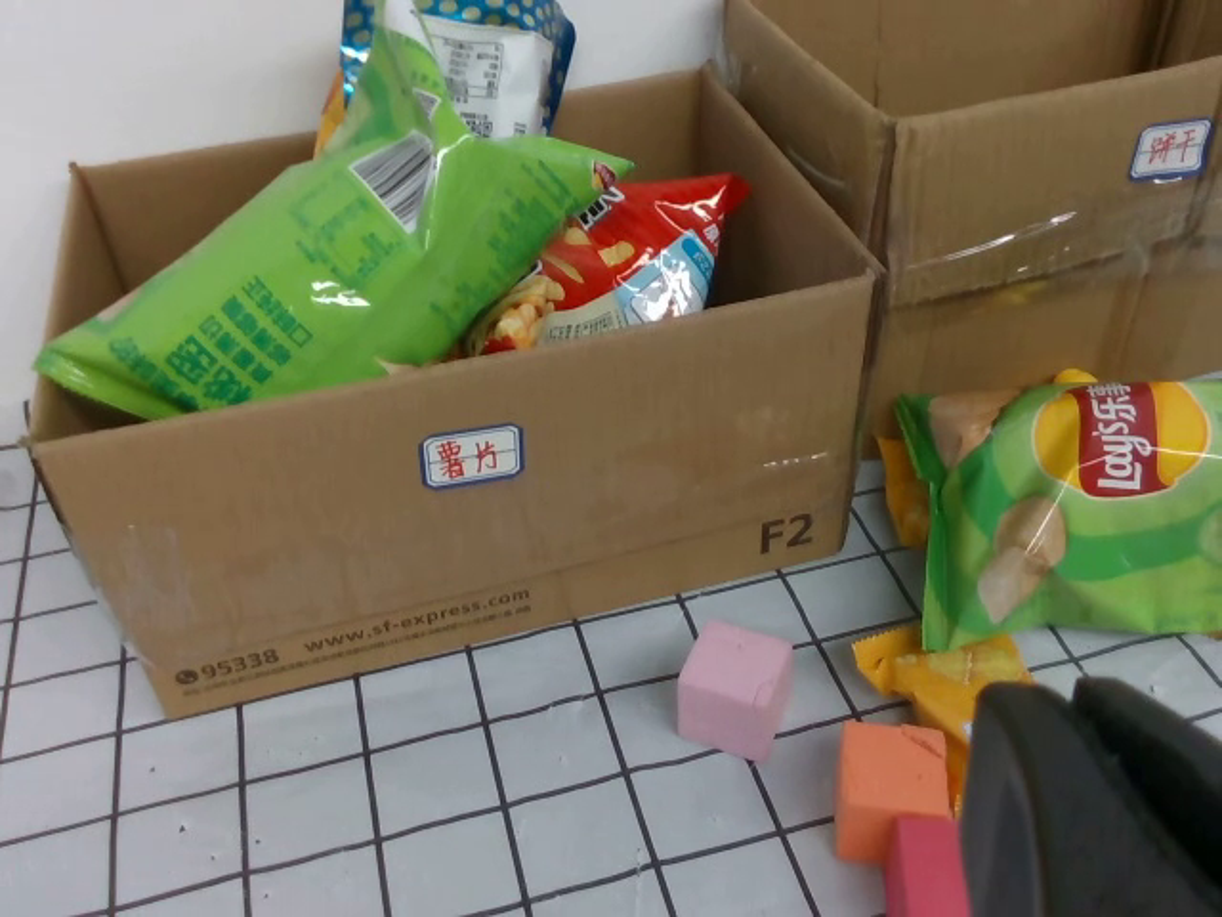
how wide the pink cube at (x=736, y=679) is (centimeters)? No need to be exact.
4
